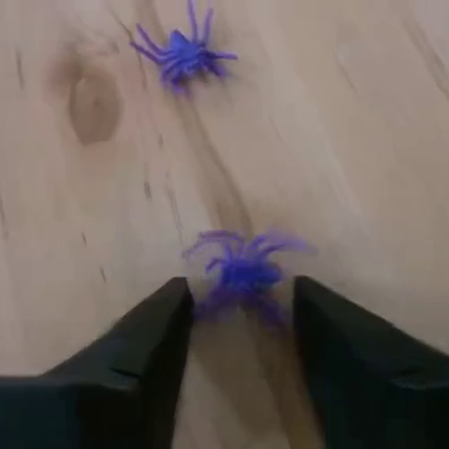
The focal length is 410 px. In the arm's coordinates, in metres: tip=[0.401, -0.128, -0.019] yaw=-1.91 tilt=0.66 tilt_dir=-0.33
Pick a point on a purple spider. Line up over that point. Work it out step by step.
Purple spider: at (242, 267)
Going straight down, the gripper lands at: (245, 298)
Error right in the image ≈ -0.001 m
Error up in the image ≈ 0.007 m
Image right, in the arm's axes = (cos(yaw), sin(yaw)) = (cos(-1.91), sin(-1.91)) = (-0.333, -0.943)
Image up, in the arm's axes = (-sin(yaw), cos(yaw)) = (0.943, -0.333)
Move = error right · image right + error up · image up = -0.001 · (-0.333, -0.943) + 0.007 · (0.943, -0.333) = (0.007, -0.001) m
New position = tip + move = (0.401, -0.128) + (0.007, -0.001) = (0.408, -0.129) m
Length of the move = √(0.007² + (-0.001)²) = 0.007 m
Lined up already (within 0.02 m)? 0.007 < 0.02, so yes
